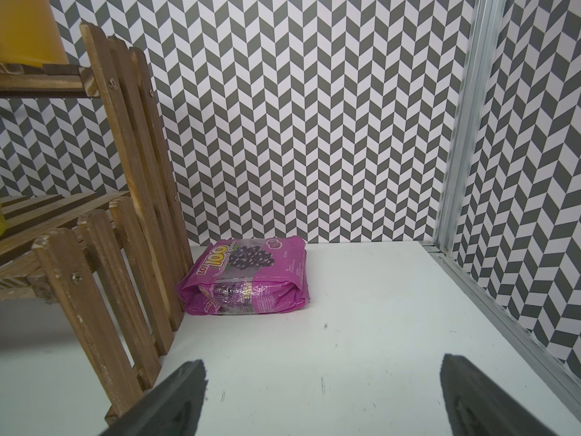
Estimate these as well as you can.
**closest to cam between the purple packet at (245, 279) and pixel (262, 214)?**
The purple packet at (245, 279).

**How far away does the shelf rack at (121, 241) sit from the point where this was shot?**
Approximately 23.1 cm.

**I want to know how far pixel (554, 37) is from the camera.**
Approximately 29.3 cm.

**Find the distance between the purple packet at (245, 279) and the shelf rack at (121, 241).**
Approximately 14.3 cm.

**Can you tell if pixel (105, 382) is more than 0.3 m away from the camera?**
Nope.

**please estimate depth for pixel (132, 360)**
Approximately 24.9 cm.

